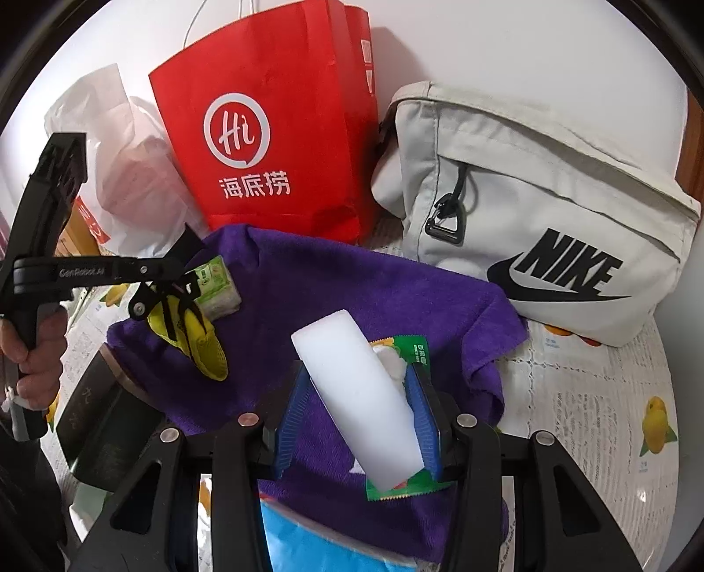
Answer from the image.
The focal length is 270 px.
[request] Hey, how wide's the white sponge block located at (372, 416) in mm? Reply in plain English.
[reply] The breadth of the white sponge block located at (372, 416) is about 29 mm.
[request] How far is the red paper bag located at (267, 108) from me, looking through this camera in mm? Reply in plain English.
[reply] The depth of the red paper bag located at (267, 108) is 190 mm.
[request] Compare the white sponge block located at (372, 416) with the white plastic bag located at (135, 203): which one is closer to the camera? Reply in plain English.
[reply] Between the white sponge block located at (372, 416) and the white plastic bag located at (135, 203), the one closer to the camera is the white sponge block.
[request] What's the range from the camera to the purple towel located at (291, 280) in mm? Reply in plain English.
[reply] The camera depth at the purple towel located at (291, 280) is 282 mm.
